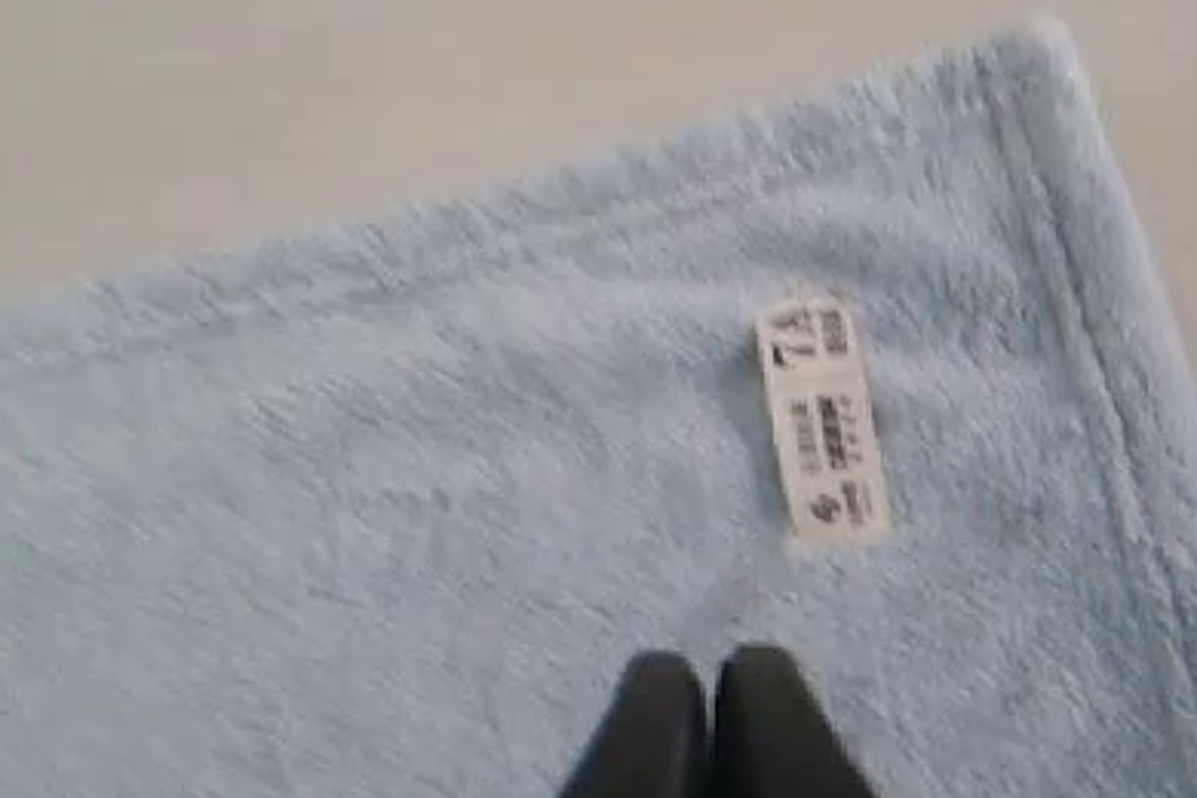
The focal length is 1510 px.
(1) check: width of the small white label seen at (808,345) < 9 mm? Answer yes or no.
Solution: No
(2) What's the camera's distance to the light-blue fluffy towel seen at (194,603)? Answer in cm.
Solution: 32 cm or so.
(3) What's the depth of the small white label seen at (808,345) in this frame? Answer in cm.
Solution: About 32 cm from the camera.
